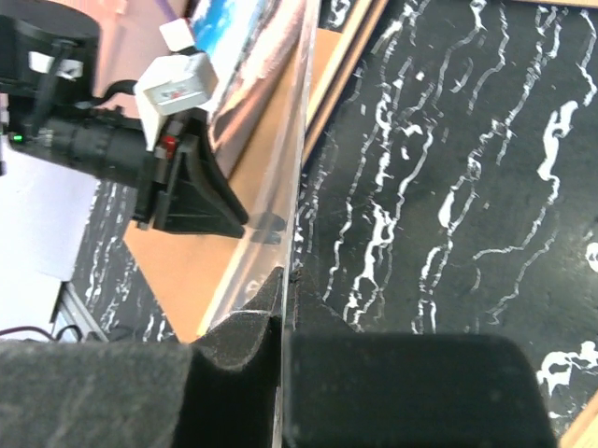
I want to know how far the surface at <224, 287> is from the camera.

About 17.7 in from the camera.

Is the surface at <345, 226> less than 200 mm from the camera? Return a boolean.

false

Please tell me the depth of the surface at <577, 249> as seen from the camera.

Around 9.3 in.

